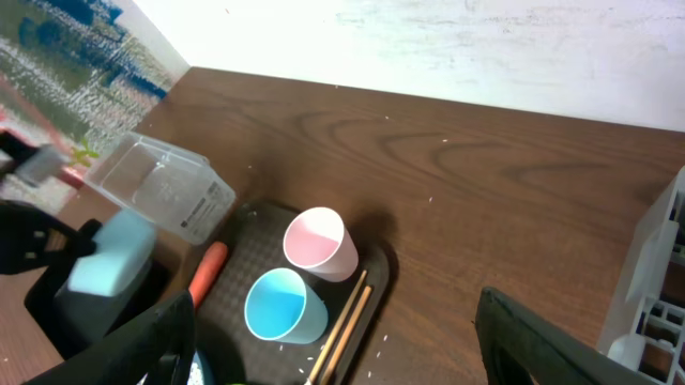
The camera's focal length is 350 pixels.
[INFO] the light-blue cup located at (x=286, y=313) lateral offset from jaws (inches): left by 2.6
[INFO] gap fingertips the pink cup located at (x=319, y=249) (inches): 13.3
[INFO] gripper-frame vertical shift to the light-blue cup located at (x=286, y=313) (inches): down by 9.4
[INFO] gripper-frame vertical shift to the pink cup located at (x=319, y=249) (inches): down by 6.8
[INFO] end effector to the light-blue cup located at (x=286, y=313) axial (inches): 9.8
